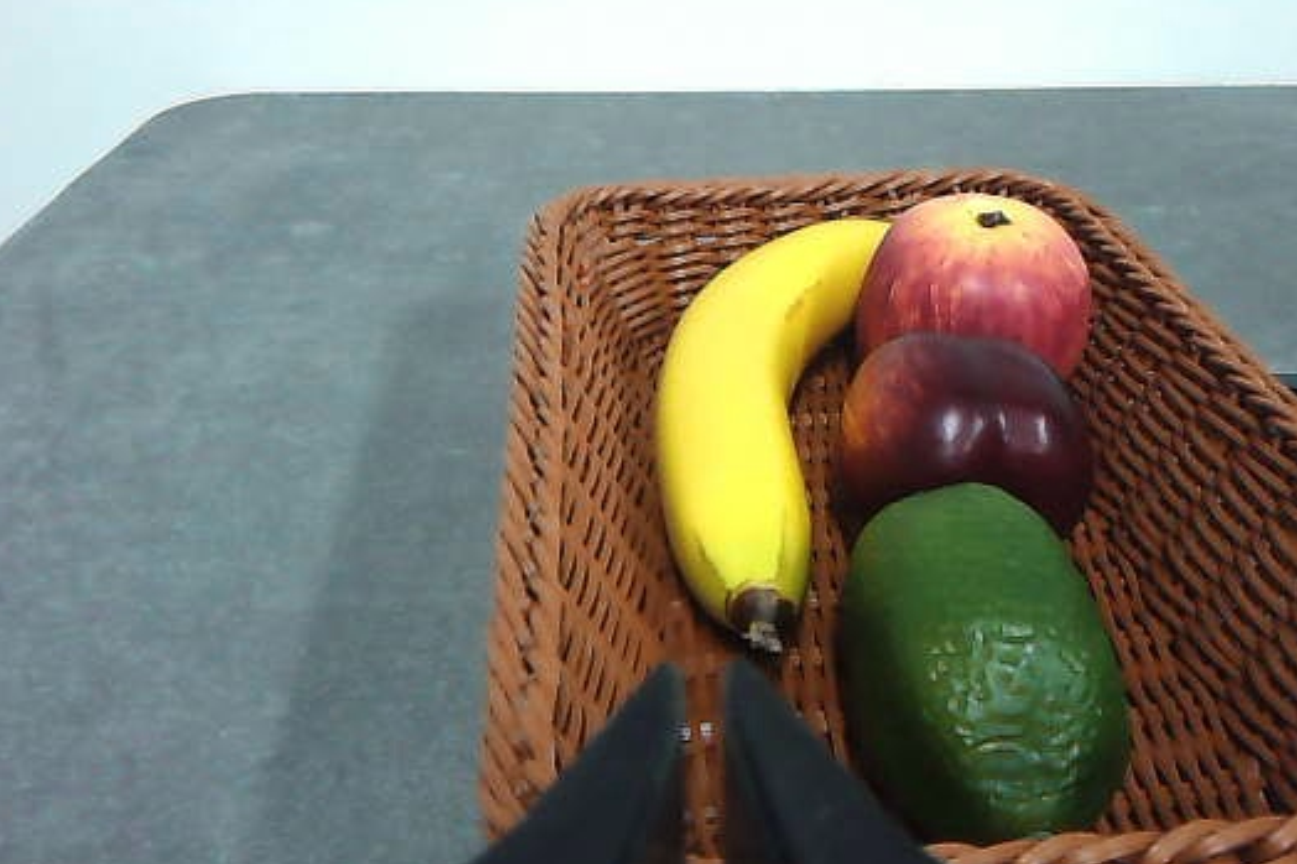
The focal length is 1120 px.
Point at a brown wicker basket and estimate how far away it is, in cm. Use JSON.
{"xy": [560, 573], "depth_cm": 23.2}
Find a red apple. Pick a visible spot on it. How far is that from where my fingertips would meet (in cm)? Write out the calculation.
Where the fingertips would meet: pixel (713, 694), depth ~ 12.3 cm
Red apple: pixel (978, 273), depth ~ 31.3 cm
Ahead = object depth - fingertip depth = 31.3 - 12.3 = 19.0 cm
Right of the fingertips ~ 7.6 cm
Down from the fingertips ~ -7.2 cm
Total distance = sqrt(ahead**2 + right**2 + down**2) = sqrt(19.0**2 + 7.6**2 + (-7.2)**2) = 21.7 cm
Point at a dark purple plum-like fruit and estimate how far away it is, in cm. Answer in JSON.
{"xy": [964, 417], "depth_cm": 27.2}
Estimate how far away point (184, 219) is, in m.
0.52
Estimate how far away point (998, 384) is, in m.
0.28
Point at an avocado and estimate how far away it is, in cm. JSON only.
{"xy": [983, 667], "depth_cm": 21.4}
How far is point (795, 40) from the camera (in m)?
0.68
